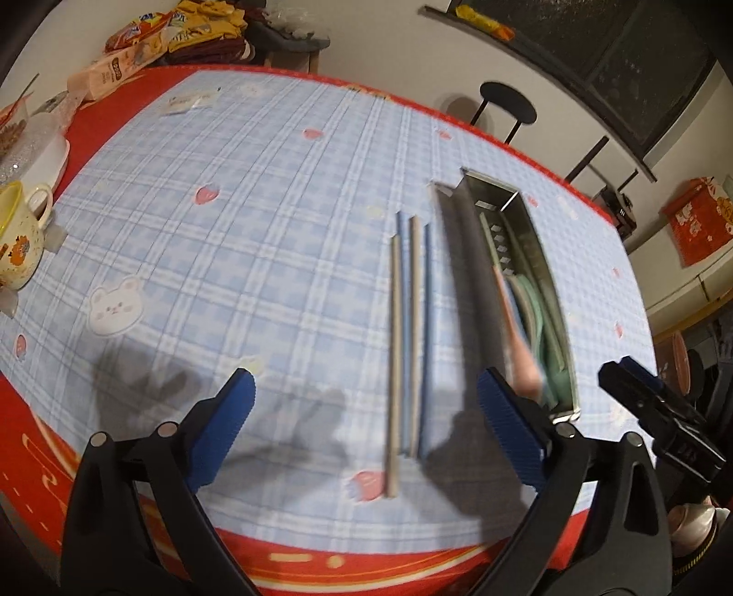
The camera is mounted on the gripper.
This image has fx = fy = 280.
How much distance lies between point (200,323) and point (529,98), point to point (centimeters)?
Answer:
140.3 centimeters
Which is at less depth: point (440,481) or point (250,225)?
Answer:
Point (440,481)
Estimate the camera's range to point (546,207). [centimeters]
Answer:
40.5 centimeters
What distance is point (129,355) from the camera at (centimeters)?
Answer:
15.5 centimeters
In this picture, how far from the camera is point (529,98) (centimeters)?
Answer:
86.9 centimeters
So how far away from us is point (200,323) in this picture (centimeters)?
Answer:
18.5 centimeters
